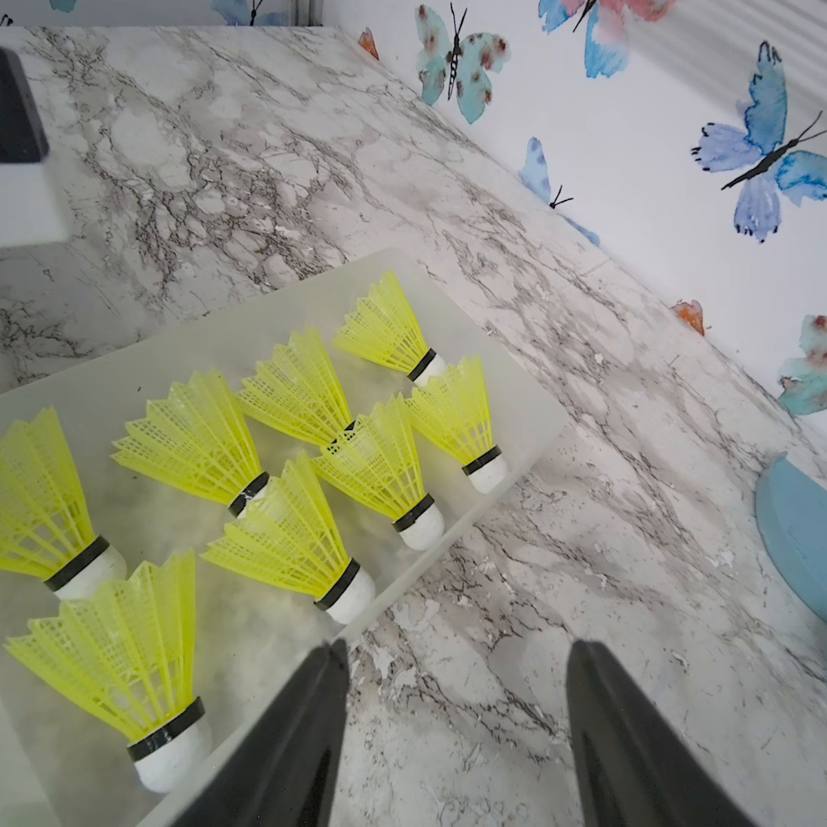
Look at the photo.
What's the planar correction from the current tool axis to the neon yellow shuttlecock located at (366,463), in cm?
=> 4.2 centimetres left / 4.1 centimetres down
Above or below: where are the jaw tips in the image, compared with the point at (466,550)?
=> Below
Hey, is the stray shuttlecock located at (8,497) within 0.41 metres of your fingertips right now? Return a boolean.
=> True
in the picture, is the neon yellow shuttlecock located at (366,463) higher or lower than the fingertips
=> Higher
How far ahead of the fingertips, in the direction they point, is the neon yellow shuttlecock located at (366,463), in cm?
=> About 13.9 centimetres
